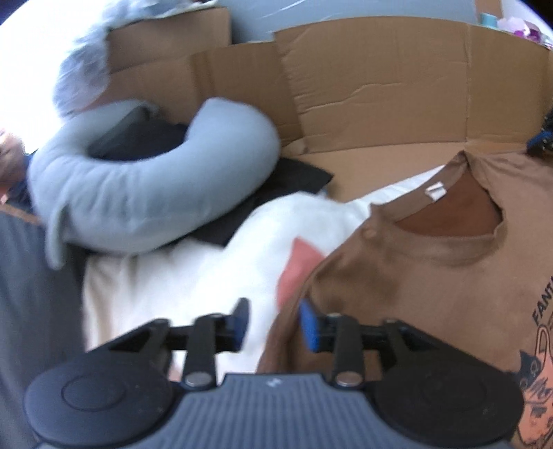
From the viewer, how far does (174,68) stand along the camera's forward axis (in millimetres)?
263

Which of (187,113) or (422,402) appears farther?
(187,113)

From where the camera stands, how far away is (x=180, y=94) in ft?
0.965

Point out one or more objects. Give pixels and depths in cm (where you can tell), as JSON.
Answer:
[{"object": "brown T-shirt", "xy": [431, 294]}, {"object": "white garment", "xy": [207, 276], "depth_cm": 19.7}, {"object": "grey curved pillow", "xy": [155, 193], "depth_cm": 17.2}, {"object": "black garment", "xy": [286, 180], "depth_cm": 27.8}]

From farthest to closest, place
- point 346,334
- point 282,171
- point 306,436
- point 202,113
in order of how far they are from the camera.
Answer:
point 282,171 → point 202,113 → point 346,334 → point 306,436

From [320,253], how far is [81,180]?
20.1 centimetres

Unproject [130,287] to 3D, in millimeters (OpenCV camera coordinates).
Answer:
(-137, 43, 214)

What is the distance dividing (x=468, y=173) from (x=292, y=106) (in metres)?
0.255

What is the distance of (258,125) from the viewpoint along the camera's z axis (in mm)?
230

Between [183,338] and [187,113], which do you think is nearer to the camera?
[183,338]

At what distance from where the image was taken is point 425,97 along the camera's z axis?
0.278 meters

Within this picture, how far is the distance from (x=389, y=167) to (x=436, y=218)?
16.0 cm

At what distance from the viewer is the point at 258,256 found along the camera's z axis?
0.195 metres

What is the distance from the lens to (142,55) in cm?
24.1

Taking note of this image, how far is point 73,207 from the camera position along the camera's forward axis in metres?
0.153

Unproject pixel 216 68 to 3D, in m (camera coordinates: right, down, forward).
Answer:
(-0.075, -0.223, 0.270)

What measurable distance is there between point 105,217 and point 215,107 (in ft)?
0.547

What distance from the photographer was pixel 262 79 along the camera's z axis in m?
0.295
